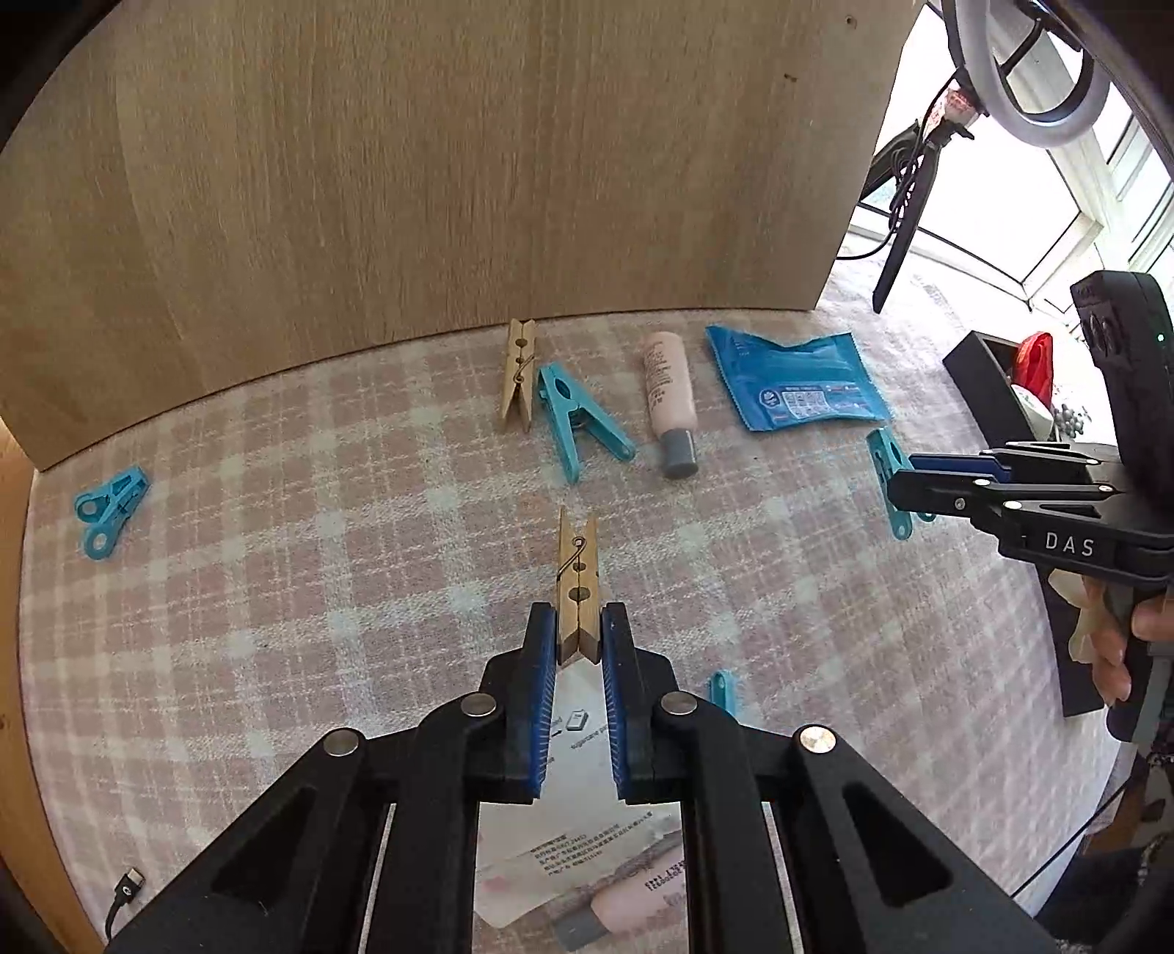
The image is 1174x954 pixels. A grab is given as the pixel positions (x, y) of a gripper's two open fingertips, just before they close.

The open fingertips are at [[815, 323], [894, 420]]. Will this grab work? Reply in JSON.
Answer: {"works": false, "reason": "slips"}

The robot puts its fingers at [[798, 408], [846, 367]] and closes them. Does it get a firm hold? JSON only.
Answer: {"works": false, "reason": "slips"}

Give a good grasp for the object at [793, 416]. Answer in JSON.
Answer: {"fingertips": [[785, 342], [842, 432]]}

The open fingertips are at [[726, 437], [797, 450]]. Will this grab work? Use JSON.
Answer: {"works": false, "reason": "misses"}

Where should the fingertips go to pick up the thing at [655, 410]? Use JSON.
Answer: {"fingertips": [[621, 403], [705, 413]]}

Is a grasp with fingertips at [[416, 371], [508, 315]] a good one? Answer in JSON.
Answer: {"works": false, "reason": "misses"}

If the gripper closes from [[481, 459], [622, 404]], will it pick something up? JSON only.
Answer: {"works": true}

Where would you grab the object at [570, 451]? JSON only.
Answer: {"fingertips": [[476, 435], [588, 380]]}

